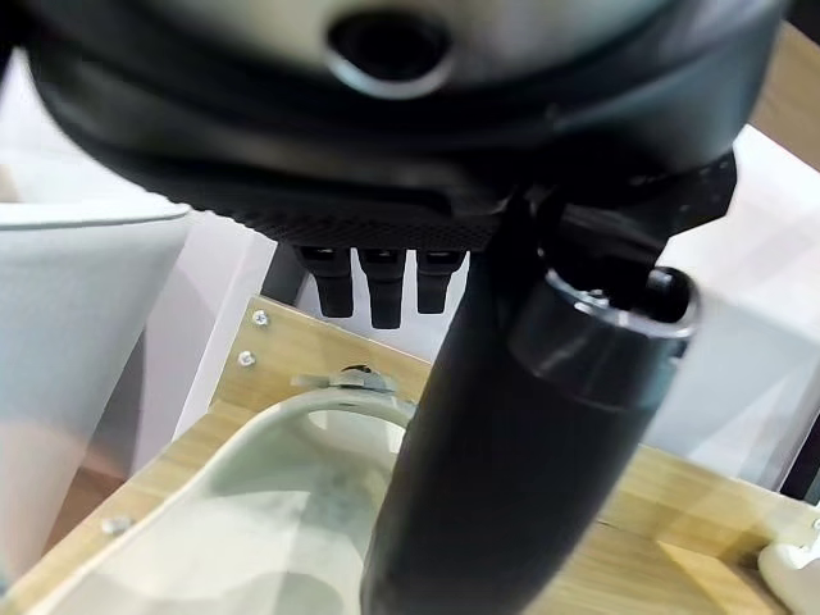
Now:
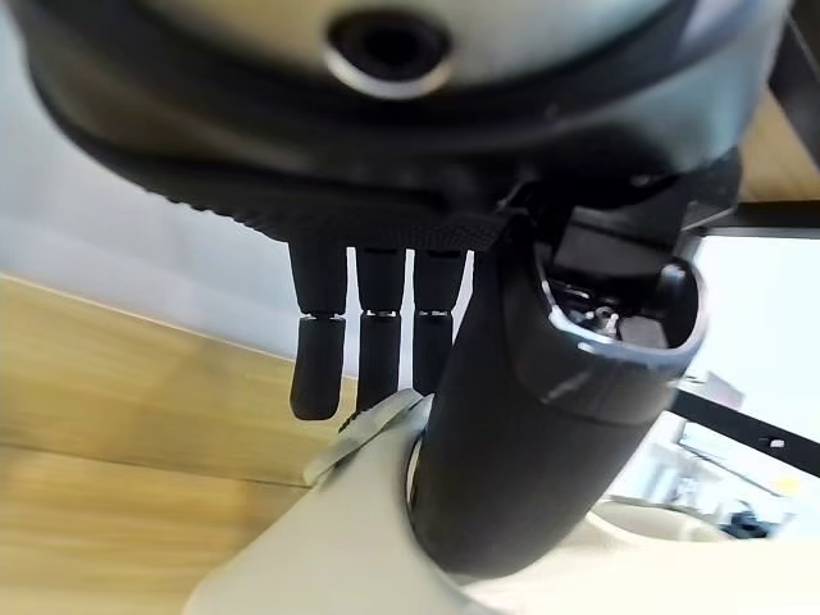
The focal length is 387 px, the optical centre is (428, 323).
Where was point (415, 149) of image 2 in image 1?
on the gripper
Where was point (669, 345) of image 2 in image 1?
on the gripper
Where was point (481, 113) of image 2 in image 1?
on the gripper
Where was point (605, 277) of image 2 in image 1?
on the gripper
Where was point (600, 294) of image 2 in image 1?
on the gripper
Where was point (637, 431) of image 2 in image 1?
on the gripper
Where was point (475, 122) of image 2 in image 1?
on the gripper
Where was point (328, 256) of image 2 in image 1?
on the gripper
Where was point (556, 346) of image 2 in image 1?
on the gripper
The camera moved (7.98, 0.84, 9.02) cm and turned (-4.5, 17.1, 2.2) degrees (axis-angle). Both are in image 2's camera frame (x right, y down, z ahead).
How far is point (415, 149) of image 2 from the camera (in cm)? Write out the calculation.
Same point in image 1: it moves with the camera, so can't triangulate
Depth by eye ≈ 4.8 cm
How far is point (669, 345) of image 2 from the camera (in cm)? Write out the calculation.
Same point in image 1: it moves with the camera, so can't triangulate
Depth by eye ≈ 5.9 cm
